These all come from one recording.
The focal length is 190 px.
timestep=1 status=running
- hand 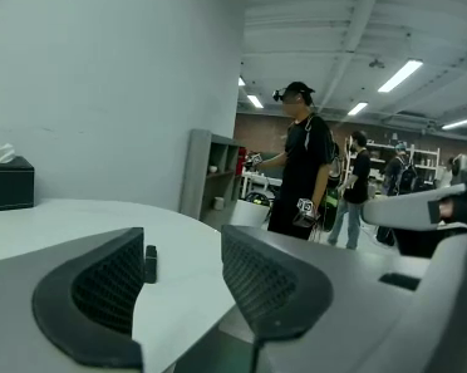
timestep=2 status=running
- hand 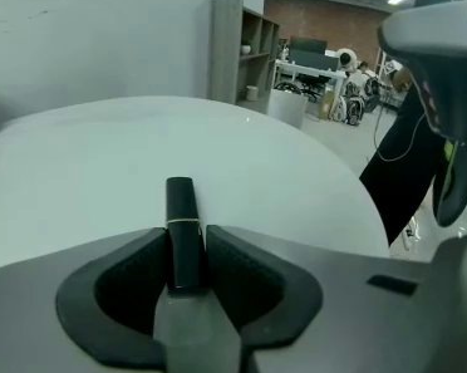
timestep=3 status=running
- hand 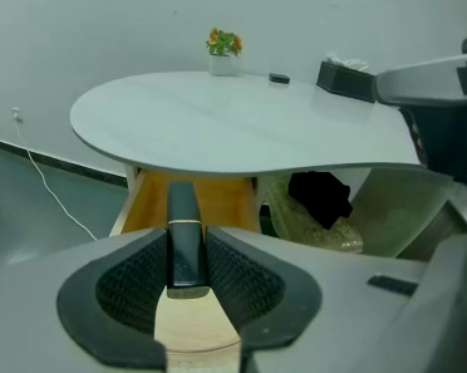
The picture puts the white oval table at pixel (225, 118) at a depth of 0.29m.
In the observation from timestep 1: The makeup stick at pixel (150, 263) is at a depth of 0.27m.
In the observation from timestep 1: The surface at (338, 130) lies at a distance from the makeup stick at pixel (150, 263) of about 5.88m.
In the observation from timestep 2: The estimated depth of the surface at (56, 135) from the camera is 0.16m.
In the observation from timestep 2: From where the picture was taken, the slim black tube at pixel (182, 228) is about 0.11m away.
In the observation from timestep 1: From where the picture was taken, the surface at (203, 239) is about 0.42m away.
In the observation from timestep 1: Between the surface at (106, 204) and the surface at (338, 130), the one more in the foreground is the surface at (106, 204).
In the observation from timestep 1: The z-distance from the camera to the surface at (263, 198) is 3.71m.
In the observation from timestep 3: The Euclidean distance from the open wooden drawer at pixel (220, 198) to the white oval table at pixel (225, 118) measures 0.18m.
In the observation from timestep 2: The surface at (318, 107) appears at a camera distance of 3.15m.
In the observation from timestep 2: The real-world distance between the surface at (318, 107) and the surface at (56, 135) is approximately 3.70m.
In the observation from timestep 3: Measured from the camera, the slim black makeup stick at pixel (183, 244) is 0.12m away.
